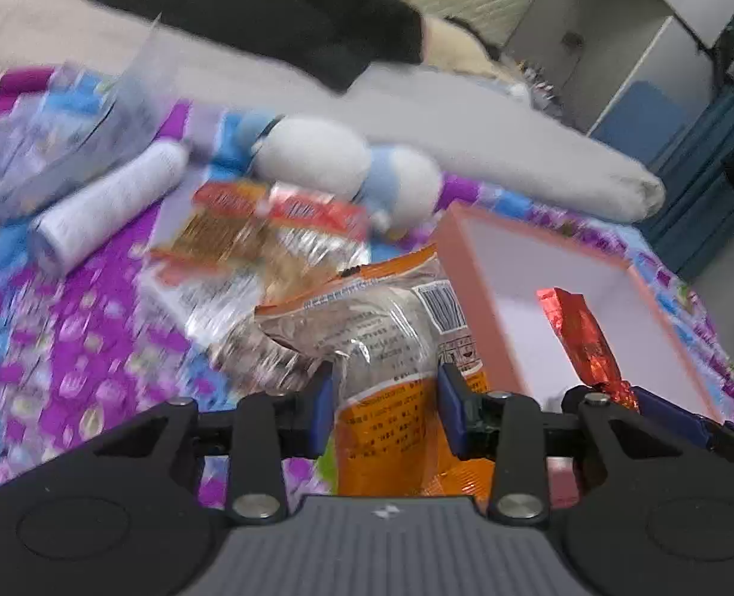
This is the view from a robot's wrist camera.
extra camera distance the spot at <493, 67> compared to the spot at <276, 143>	29.6 inches.
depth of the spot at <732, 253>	74.4 inches.
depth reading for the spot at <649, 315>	21.4 inches.
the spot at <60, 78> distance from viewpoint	16.6 inches.
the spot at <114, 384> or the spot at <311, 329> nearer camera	The spot at <311, 329>.
